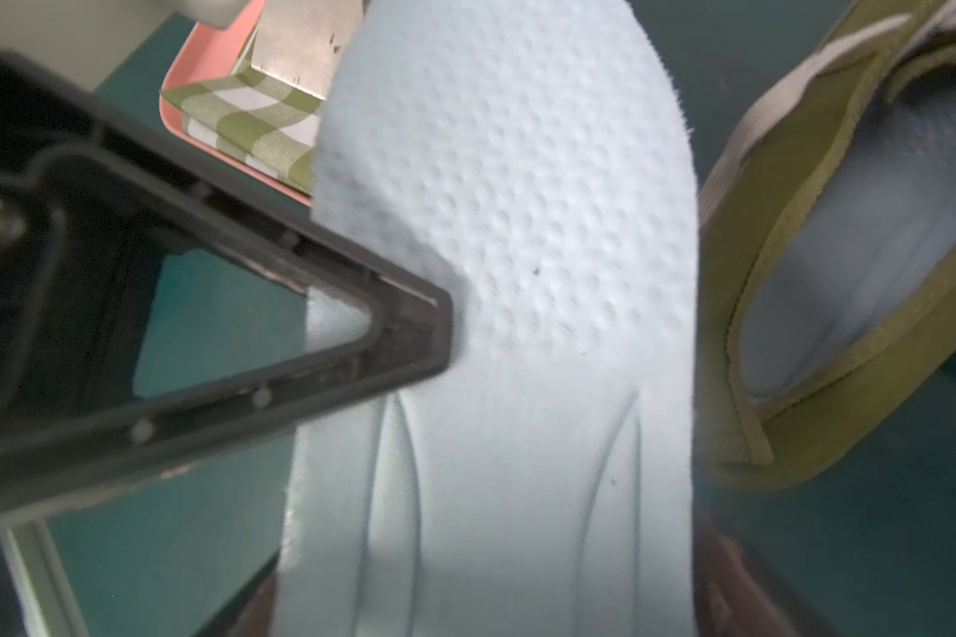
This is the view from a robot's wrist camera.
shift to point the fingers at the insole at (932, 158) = 18 cm to the right, 5 cm up.
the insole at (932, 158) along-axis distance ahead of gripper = 13 cm.
